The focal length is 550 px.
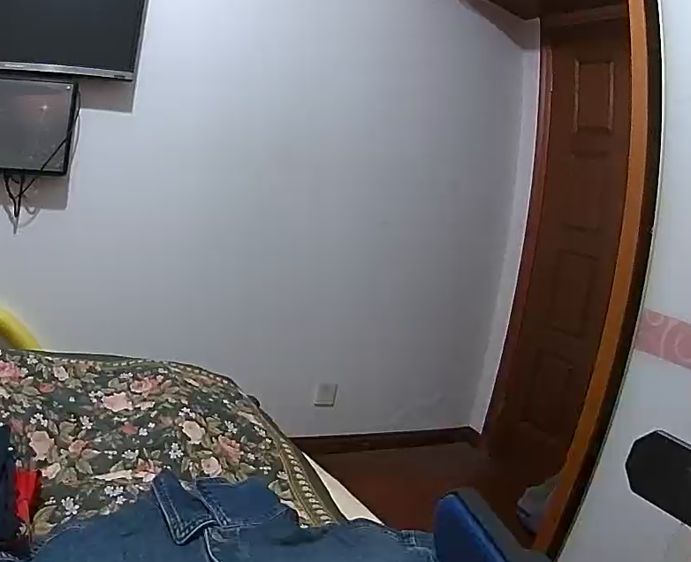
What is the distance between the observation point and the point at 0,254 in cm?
138.6

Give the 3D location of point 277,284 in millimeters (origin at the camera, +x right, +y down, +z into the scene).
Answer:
(-237, 11, 1901)

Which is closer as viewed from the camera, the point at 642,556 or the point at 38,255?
the point at 642,556

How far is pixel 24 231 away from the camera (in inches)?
55.73

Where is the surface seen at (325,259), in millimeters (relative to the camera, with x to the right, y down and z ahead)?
(-71, -79, 1983)

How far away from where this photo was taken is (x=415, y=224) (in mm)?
2175

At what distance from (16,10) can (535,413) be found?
95.88 inches

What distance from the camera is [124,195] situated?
1564 mm

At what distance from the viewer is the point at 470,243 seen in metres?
2.35

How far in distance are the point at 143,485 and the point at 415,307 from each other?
1743mm

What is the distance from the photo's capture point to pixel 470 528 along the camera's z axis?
9.8cm

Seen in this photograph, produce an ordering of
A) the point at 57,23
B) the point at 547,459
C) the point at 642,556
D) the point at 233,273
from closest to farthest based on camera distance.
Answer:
the point at 642,556 < the point at 57,23 < the point at 233,273 < the point at 547,459

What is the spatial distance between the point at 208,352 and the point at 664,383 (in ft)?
4.68

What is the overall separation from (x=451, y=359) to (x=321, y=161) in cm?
108.4

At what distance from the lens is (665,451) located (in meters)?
0.22

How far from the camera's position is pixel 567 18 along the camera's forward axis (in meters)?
2.12

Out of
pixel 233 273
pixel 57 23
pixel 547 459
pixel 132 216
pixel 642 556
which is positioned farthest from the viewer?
pixel 547 459

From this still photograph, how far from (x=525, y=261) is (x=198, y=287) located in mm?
1464

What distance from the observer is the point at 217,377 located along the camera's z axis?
44.18 inches

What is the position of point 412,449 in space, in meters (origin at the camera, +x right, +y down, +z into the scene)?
(0.323, 0.743, 2.368)

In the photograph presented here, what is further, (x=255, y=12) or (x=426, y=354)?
(x=426, y=354)

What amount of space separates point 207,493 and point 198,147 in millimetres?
1305

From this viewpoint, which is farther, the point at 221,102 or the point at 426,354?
the point at 426,354
